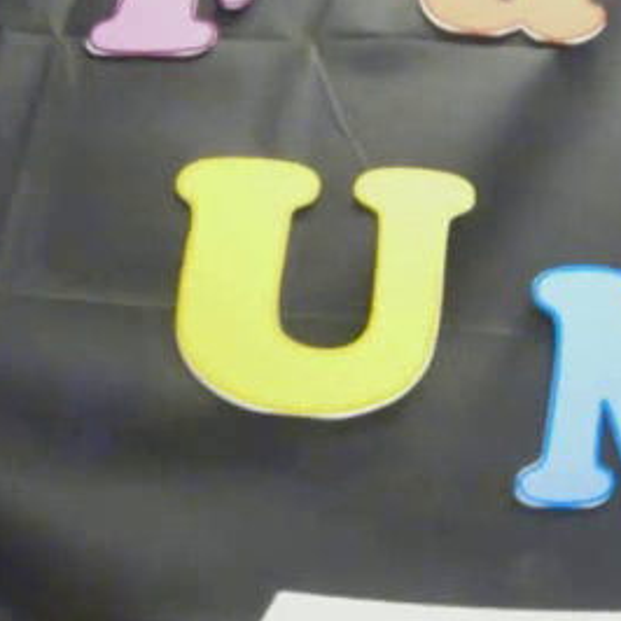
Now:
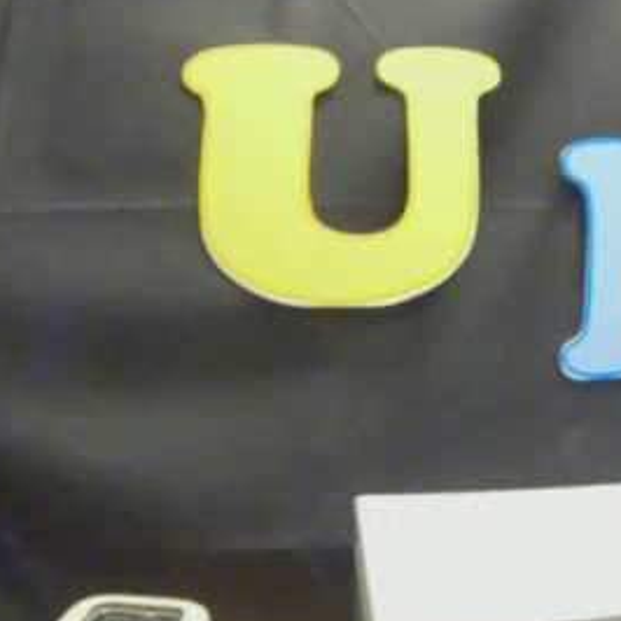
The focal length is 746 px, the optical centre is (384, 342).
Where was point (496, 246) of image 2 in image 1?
[460, 368]
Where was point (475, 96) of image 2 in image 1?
[446, 219]
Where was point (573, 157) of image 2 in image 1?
[545, 284]
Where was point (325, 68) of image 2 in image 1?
[307, 185]
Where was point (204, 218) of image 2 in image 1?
[180, 320]
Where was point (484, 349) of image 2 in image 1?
[440, 467]
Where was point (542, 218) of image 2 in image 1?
[510, 343]
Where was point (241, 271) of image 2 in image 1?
[208, 374]
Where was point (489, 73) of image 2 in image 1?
[463, 196]
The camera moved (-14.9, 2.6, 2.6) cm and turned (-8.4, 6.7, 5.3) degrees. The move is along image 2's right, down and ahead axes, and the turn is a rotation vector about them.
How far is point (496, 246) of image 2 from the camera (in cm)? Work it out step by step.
In image 1: (460, 368)
Lens distortion: too large to triangulate
Depth by eye ≈ 85.5 cm
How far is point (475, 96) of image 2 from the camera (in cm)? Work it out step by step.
In image 1: (446, 219)
Lens distortion: too large to triangulate
Depth by eye ≈ 83.8 cm
